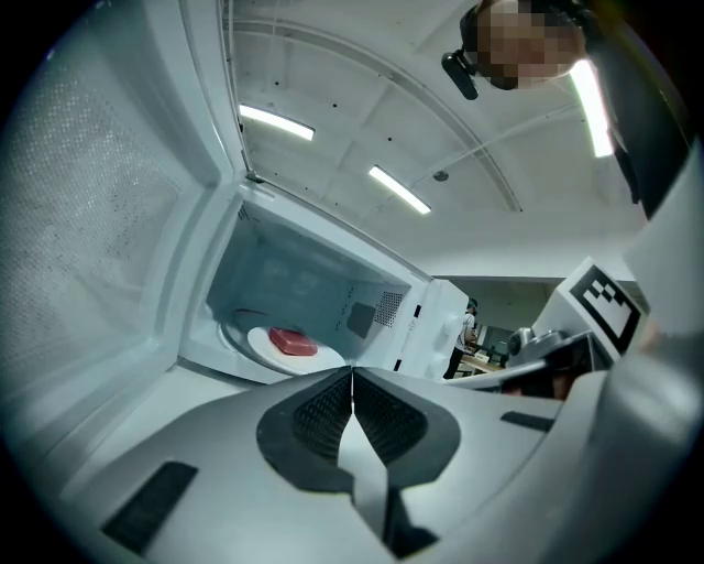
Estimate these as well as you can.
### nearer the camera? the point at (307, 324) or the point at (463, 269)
The point at (307, 324)

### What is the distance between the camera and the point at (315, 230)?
~199 millimetres

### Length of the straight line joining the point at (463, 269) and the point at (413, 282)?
~3153 millimetres

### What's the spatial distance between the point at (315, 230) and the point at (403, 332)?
~211 millimetres

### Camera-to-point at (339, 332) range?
~437 millimetres

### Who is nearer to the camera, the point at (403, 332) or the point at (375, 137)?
The point at (403, 332)

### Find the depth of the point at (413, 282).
~271 millimetres

